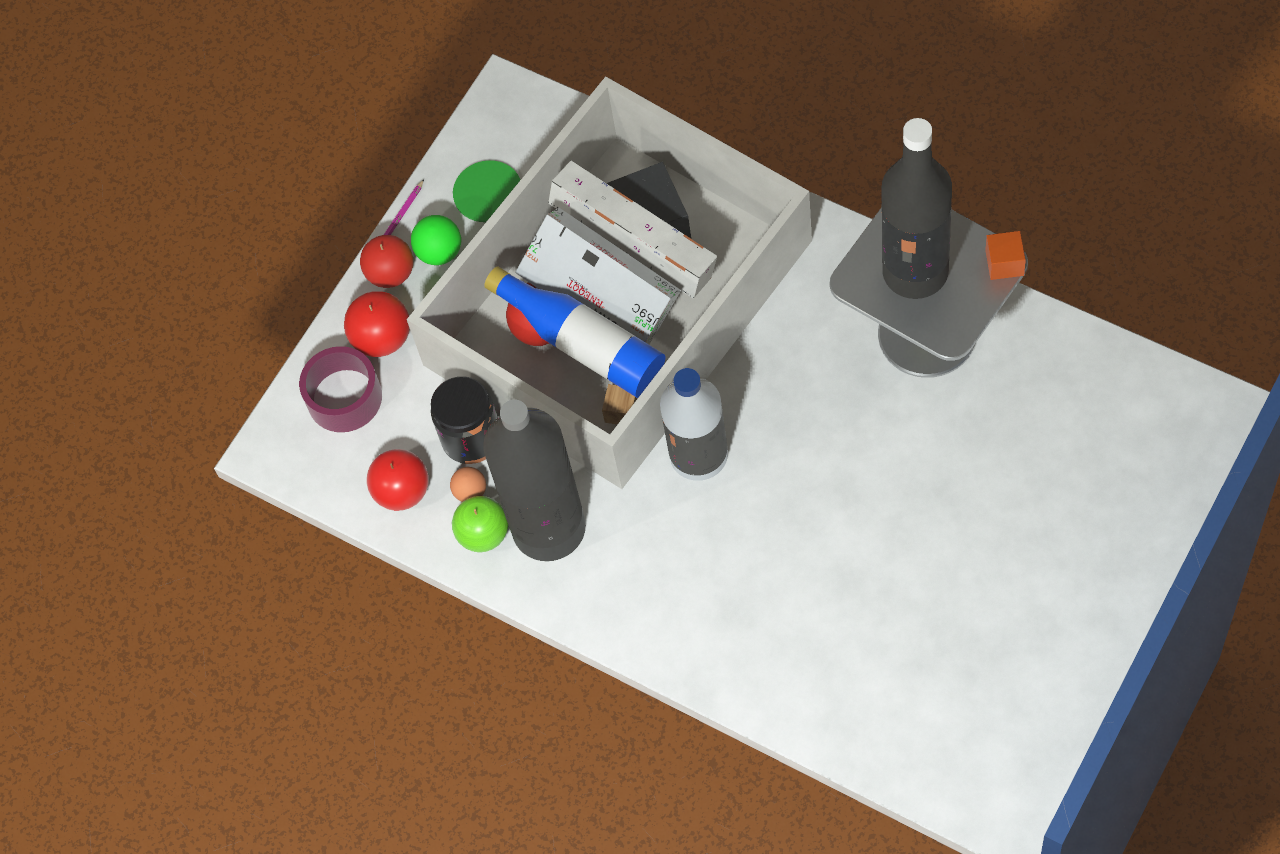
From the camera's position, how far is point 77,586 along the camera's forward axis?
403.7cm

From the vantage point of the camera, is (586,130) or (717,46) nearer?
(586,130)

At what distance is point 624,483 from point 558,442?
0.803 feet

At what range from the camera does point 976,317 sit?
294.2cm

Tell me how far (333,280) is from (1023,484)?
5.150 feet

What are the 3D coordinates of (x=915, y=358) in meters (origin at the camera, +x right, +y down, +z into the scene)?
(0.329, -0.082, 3.092)

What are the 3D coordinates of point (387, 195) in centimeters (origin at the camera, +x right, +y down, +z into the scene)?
(-41.8, -38.3, 429.3)

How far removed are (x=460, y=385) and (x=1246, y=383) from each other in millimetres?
923

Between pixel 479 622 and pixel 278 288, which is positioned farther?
pixel 278 288

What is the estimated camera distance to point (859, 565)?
2.994m

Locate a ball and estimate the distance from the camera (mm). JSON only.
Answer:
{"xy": [436, 240], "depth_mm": 3163}

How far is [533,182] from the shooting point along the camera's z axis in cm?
312.4

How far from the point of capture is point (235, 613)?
3.994 m

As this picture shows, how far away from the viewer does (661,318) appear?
305.6 centimetres

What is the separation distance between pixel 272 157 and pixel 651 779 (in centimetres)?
127.2

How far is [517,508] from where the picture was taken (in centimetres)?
289.9

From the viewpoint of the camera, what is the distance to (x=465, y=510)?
9.853 feet

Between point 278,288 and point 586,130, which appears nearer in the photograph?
point 586,130
